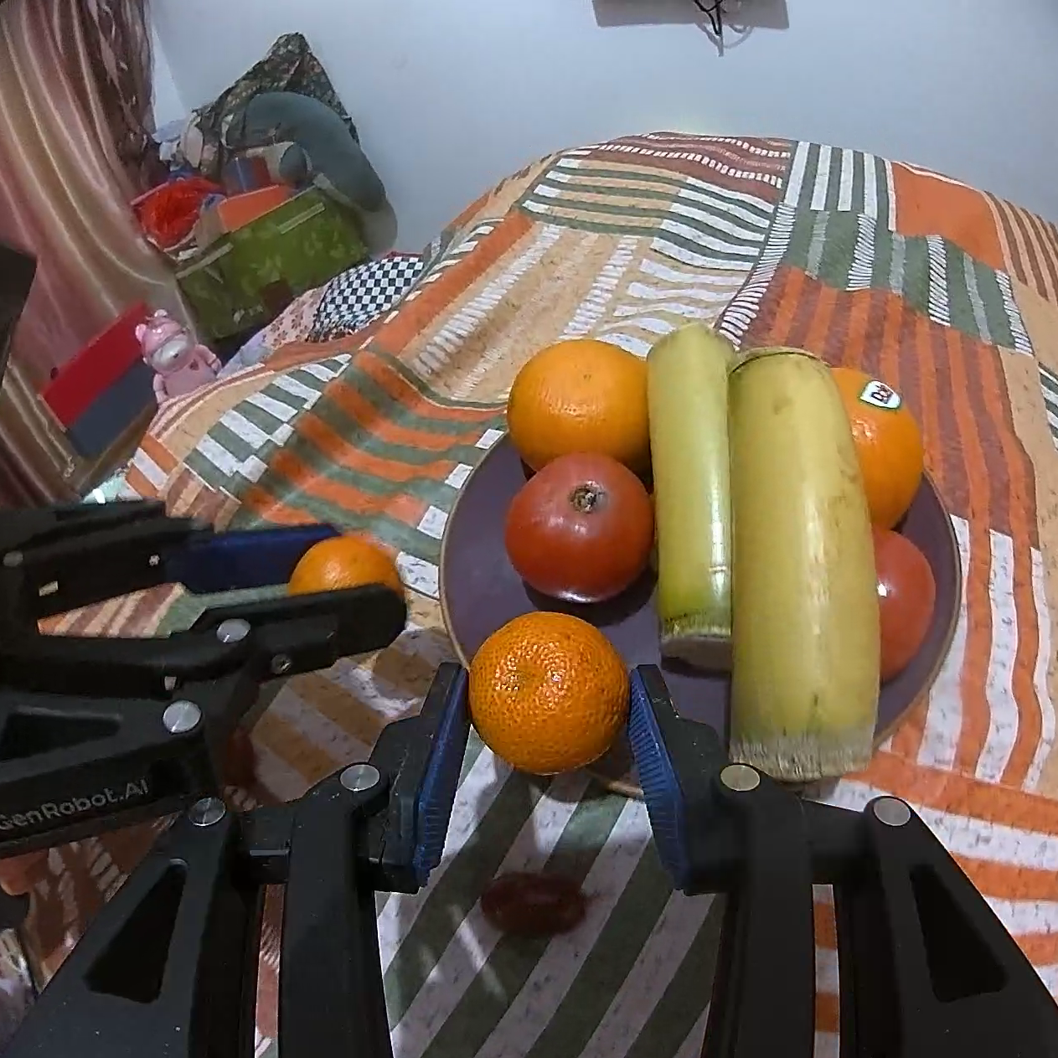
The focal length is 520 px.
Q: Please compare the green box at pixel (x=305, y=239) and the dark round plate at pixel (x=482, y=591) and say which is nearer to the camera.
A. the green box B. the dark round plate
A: B. the dark round plate
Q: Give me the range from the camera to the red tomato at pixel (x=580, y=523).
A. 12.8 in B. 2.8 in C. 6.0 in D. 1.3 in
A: C. 6.0 in
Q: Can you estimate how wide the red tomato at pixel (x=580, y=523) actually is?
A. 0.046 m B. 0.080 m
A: A. 0.046 m
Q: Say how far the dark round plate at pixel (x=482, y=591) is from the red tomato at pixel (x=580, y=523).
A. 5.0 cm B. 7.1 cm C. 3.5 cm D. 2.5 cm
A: A. 5.0 cm
